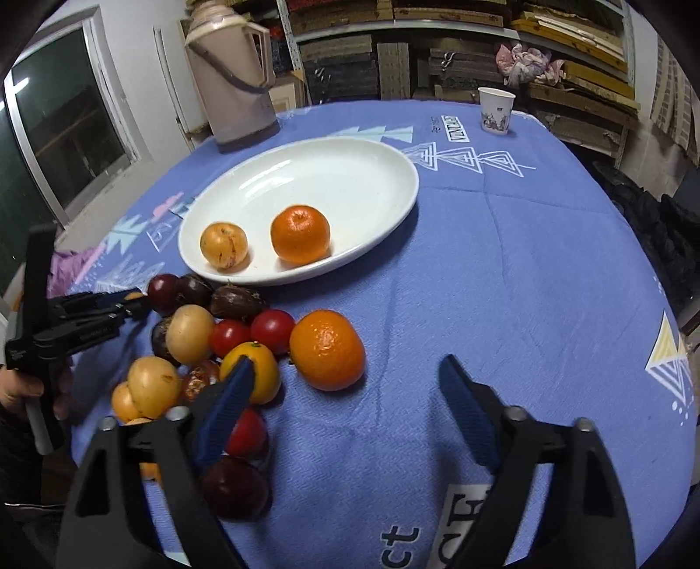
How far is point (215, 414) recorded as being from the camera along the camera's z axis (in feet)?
0.237

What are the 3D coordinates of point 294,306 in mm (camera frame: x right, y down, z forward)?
(-39, 14, 204)

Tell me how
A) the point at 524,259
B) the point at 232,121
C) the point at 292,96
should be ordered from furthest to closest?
the point at 292,96
the point at 232,121
the point at 524,259

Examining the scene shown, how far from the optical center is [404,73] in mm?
1027

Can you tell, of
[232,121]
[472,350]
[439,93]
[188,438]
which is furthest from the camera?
[439,93]

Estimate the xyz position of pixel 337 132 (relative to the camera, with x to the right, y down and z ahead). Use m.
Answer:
(-0.016, -0.296, 0.451)

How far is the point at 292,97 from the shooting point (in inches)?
45.65

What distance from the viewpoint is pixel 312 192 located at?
0.973 ft

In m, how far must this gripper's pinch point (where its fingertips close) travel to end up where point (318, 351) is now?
0.016

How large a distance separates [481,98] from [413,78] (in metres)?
1.141

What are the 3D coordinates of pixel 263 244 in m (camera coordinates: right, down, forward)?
(-0.080, -0.042, 0.250)

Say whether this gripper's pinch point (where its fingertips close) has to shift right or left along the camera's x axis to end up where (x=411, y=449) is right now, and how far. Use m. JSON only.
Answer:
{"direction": "right", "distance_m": 0.035}

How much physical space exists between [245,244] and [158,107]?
5.179 ft

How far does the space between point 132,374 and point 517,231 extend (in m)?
0.342

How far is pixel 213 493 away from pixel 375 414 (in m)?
0.101

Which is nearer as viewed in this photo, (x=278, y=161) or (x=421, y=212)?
(x=421, y=212)

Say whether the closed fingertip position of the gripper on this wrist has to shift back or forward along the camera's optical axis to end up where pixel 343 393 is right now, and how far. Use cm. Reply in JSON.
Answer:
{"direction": "forward", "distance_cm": 2.6}

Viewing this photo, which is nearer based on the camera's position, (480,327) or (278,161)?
(480,327)

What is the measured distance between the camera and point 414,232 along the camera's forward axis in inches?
9.22

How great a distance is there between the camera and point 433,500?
10.4cm

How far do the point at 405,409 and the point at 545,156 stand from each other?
0.447 m

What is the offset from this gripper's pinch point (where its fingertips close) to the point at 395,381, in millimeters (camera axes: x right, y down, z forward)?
(29, 19, 24)

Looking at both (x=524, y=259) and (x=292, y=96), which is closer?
(x=524, y=259)

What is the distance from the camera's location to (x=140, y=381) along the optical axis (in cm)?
13.3

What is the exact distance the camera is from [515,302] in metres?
0.171

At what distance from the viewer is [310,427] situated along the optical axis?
143mm

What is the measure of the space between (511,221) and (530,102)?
4.146ft
